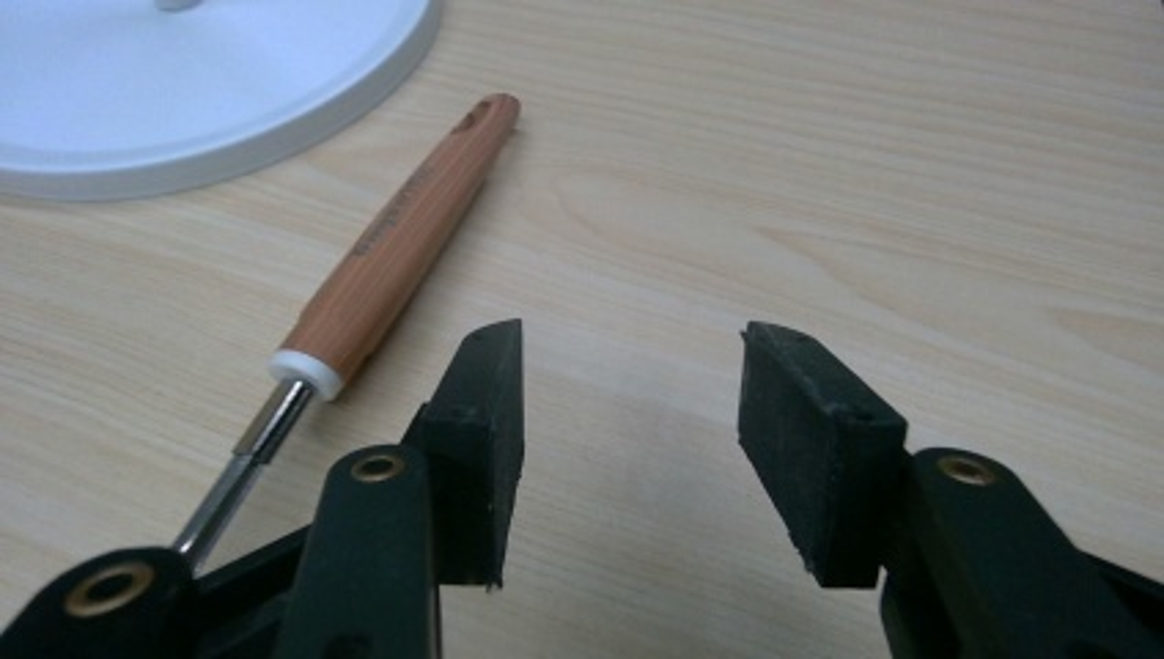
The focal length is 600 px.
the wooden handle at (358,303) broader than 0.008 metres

Yes

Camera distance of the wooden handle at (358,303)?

Roughly 5.9 inches

